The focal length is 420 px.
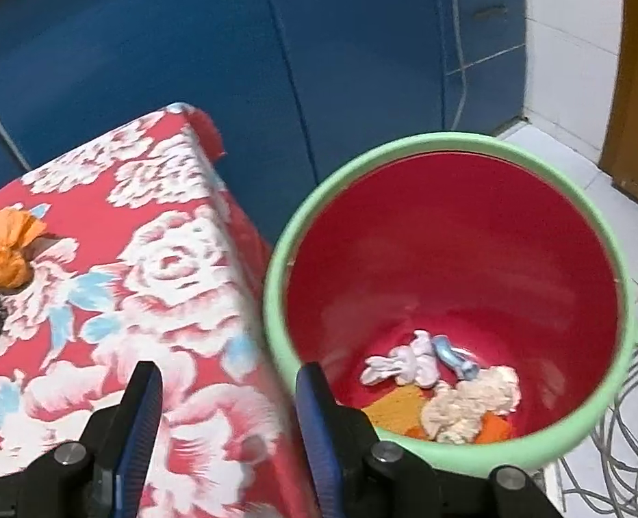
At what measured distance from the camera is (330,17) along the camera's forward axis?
25.96 inches

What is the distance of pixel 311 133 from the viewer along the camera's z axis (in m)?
0.792

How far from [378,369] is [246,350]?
0.262 metres

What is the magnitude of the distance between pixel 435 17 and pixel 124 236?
2.652 feet

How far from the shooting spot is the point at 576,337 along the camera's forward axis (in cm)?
28.7

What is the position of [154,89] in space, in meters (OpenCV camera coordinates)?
(-0.243, -0.264, 0.575)

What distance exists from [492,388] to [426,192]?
0.680 ft

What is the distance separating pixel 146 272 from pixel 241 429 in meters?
0.131

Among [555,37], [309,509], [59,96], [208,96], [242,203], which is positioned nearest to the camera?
[309,509]

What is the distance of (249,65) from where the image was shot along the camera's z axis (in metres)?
0.638

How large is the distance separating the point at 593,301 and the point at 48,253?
0.425 metres

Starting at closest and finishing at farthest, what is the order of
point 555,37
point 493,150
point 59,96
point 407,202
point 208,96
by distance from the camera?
point 493,150
point 407,202
point 59,96
point 208,96
point 555,37

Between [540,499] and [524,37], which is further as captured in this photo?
[524,37]

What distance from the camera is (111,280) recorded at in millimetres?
260

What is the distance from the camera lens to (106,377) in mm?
209

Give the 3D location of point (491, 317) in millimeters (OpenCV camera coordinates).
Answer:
(184, 60, 415)

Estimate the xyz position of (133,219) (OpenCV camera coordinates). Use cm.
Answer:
(-14.2, -3.1, 30.1)

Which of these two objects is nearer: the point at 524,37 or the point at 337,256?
the point at 337,256

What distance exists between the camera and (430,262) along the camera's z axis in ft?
1.308

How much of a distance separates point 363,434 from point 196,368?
0.460ft

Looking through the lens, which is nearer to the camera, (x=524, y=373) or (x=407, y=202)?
(x=407, y=202)

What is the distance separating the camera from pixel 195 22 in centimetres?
54.4

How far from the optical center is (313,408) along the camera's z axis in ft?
0.325
